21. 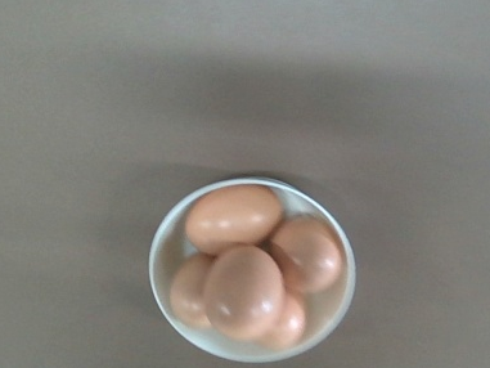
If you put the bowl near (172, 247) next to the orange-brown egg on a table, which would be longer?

The bowl

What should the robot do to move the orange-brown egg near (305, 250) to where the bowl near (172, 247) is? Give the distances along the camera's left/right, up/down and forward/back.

80 mm left, 1 mm up, 17 mm forward

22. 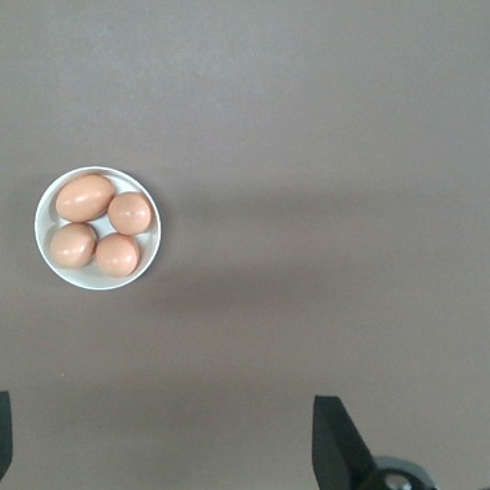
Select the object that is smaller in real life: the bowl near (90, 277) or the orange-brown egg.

The orange-brown egg

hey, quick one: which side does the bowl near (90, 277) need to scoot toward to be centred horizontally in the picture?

Right

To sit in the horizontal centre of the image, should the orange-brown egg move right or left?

Right

